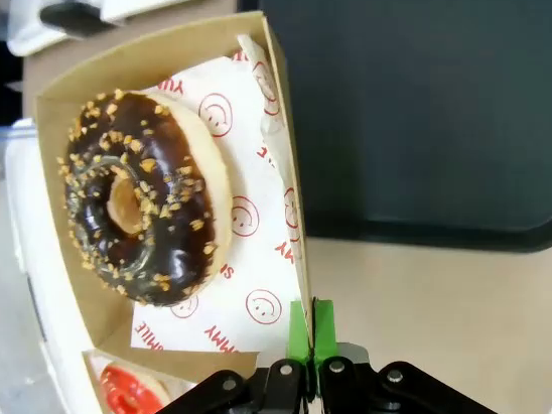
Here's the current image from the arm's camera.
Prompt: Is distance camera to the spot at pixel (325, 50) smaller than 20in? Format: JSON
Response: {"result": true}

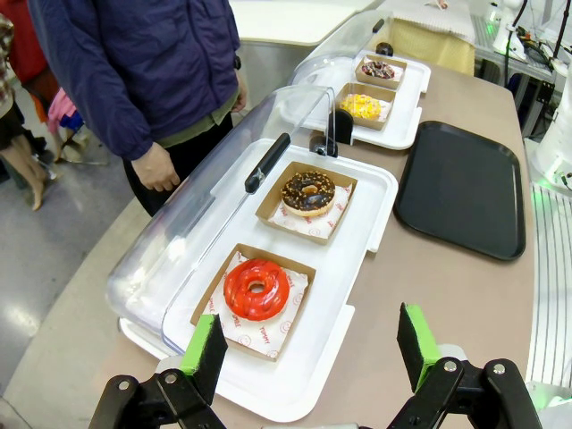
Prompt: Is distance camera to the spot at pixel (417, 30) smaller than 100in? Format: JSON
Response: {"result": true}

